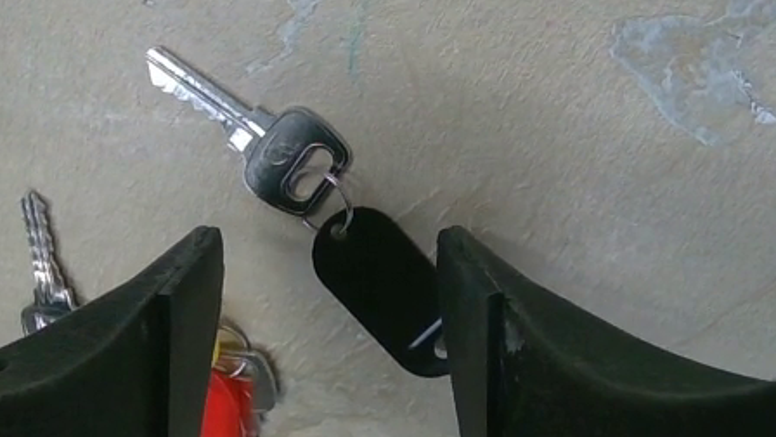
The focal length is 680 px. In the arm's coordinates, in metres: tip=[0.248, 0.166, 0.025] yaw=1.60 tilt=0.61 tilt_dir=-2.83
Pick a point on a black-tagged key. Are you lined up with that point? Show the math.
Black-tagged key: pixel (375, 267)
Going straight down, the gripper lands at: (339, 218)
Error right in the image ≈ 0.009 m
Error up in the image ≈ -0.011 m
Image right, in the arm's axes = (cos(yaw), sin(yaw)) = (cos(1.60), sin(1.60)) = (-0.029, 1.000)
Image up, in the arm's axes = (-sin(yaw), cos(yaw)) = (-1.000, -0.029)
Move = error right * image right + error up * image up = 0.009 * (-0.029, 1.000) + (-0.011) * (-1.000, -0.029) = (0.011, 0.009) m
Goal = tip + move = (0.248, 0.166) + (0.011, 0.009) = (0.259, 0.175) m
Distance to move = sqrt(0.011^2 + 0.009^2) = 0.014 m
Lined up (within 0.02 m)? 0.014 < 0.02, so yes
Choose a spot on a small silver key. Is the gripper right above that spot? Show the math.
Small silver key: pixel (54, 299)
Going straight down, the gripper lands at: (339, 218)
Error right in the image ≈ -0.080 m
Error up in the image ≈ -0.030 m
Image right, in the arm's axes = (cos(yaw), sin(yaw)) = (cos(1.60), sin(1.60)) = (-0.029, 1.000)
Image up, in the arm's axes = (-sin(yaw), cos(yaw)) = (-1.000, -0.029)
Move = error right * image right + error up * image up = -0.080 * (-0.029, 1.000) + (-0.030) * (-1.000, -0.029) = (0.032, -0.079) m
Goal = tip + move = (0.248, 0.166) + (0.032, -0.079) = (0.280, 0.087) m
Distance to move = sqrt(0.032^2 + (-0.079)^2) = 0.085 m
Lined up (within 0.02 m)? 0.085 >= 0.02, so no
